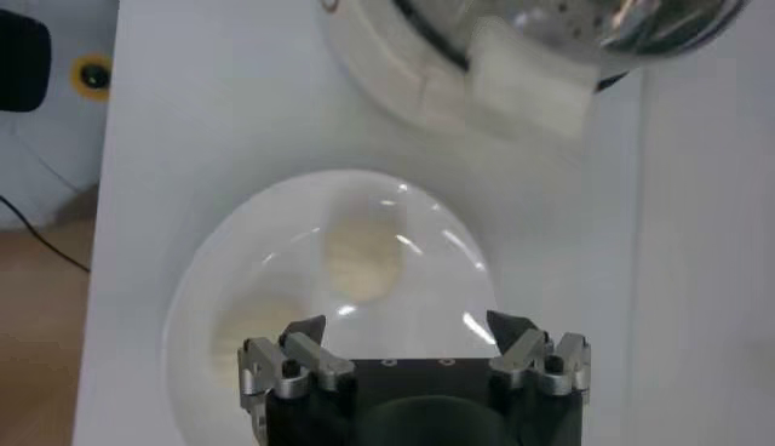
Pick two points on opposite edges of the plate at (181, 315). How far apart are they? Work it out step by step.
True span ≈ 29.1 cm
Opposite edges: (163, 350), (471, 237)
Span in pixels = √((471 − 163)² + (350 − 237)²) = 328 px
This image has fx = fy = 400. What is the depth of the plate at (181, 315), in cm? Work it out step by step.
Distance from the camera = focal length × true span ÷ span in pixels = 400 × 29.1 ÷ 328 = 35.5 cm
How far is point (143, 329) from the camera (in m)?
0.334
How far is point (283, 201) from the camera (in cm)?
35.1
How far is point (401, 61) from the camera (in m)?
0.306
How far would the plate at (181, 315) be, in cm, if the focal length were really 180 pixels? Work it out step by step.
Distance from the camera = focal length × true span ÷ span in pixels = 180 × 29.1 ÷ 328 = 16.0 cm
